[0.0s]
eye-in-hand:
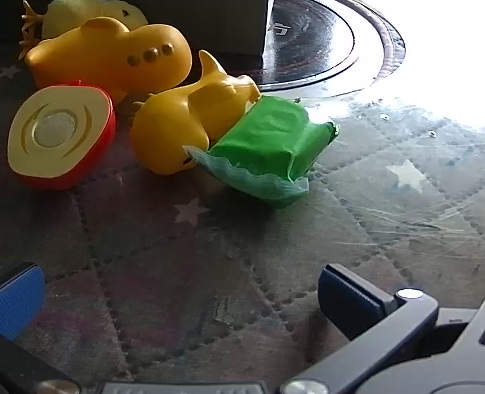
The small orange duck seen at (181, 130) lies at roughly 188 millimetres from the camera.
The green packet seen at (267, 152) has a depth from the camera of 180 millimetres.
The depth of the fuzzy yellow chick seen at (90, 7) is 247 millimetres.
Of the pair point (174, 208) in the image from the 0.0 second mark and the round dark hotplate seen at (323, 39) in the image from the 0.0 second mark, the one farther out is the round dark hotplate seen at (323, 39) in the image from the 0.0 second mark.
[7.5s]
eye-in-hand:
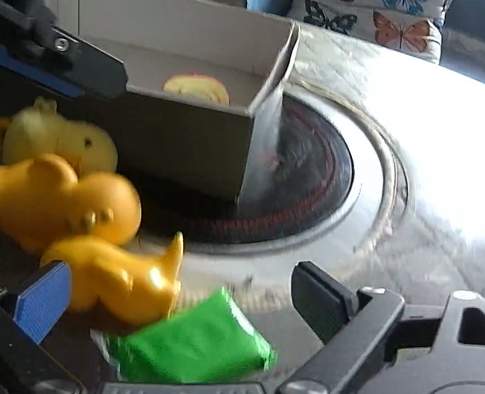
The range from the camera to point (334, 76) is 462 millimetres.
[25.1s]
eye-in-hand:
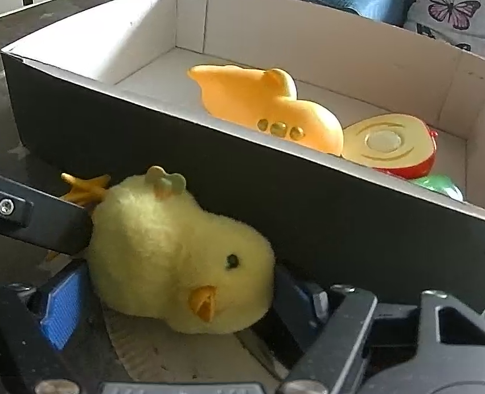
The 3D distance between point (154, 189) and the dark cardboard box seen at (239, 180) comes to 47 millimetres.
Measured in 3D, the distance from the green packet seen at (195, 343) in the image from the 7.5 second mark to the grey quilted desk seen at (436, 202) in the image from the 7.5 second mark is 235 millimetres.
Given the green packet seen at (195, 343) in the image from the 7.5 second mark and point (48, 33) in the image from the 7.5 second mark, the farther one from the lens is the green packet seen at (195, 343) in the image from the 7.5 second mark.
